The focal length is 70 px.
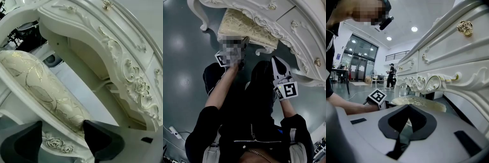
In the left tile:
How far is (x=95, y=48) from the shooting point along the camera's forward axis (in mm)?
175

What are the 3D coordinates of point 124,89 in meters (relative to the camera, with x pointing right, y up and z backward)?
(0.101, -0.018, -0.160)

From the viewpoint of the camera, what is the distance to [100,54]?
0.579ft

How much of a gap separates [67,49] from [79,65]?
14.4cm

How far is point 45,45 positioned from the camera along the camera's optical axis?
44.7 cm

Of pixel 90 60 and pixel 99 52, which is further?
pixel 90 60

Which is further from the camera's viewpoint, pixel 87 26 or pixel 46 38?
pixel 46 38

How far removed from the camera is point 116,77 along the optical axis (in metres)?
0.162

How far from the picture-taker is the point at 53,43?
43.8 centimetres

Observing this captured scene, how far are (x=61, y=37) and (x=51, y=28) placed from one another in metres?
0.314

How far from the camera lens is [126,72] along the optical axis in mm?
153

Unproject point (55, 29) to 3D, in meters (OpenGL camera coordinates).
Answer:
(-0.064, 0.145, -0.162)

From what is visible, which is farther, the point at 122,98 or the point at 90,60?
the point at 90,60

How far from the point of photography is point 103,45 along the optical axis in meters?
0.156

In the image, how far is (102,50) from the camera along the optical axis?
163mm

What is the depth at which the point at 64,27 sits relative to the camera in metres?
0.151

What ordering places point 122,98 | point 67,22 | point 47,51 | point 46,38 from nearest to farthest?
point 67,22 < point 122,98 < point 46,38 < point 47,51

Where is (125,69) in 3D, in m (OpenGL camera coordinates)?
(0.100, 0.028, -0.154)

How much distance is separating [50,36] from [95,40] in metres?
0.362

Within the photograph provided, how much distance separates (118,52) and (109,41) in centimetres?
3.1

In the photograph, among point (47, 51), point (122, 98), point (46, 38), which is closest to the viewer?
point (122, 98)

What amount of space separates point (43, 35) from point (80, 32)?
0.322 meters

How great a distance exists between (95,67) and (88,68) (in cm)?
6.5
